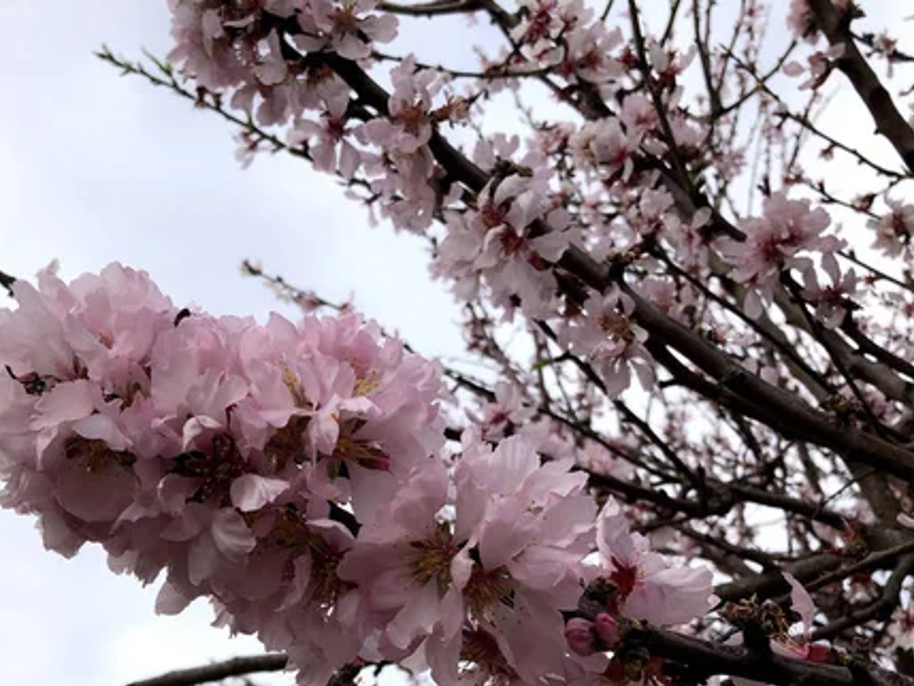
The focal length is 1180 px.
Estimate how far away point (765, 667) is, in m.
0.30
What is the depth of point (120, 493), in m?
0.28
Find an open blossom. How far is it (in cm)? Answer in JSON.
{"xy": [648, 576], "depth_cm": 30.5}
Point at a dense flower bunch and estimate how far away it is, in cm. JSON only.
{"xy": [314, 497], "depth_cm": 27.4}
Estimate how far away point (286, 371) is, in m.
0.28
